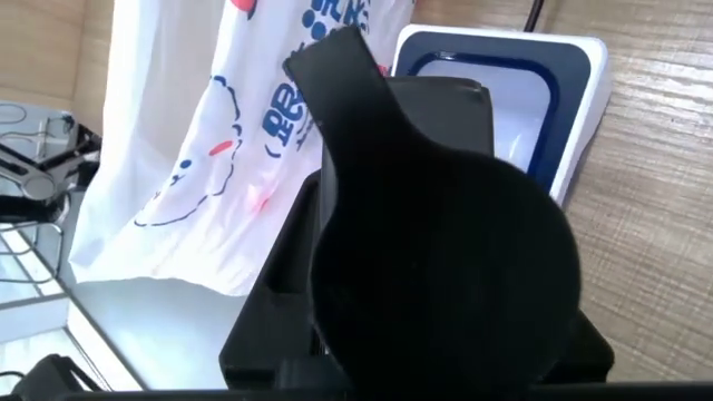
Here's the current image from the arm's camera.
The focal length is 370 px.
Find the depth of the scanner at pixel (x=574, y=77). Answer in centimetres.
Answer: 15.2 centimetres
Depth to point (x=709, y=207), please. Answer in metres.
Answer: 0.167 metres
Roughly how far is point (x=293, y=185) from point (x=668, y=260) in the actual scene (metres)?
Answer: 0.200 metres
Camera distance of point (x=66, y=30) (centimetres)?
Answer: 54.3 centimetres
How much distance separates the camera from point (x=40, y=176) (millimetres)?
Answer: 1351 millimetres
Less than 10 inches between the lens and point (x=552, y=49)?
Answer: Yes
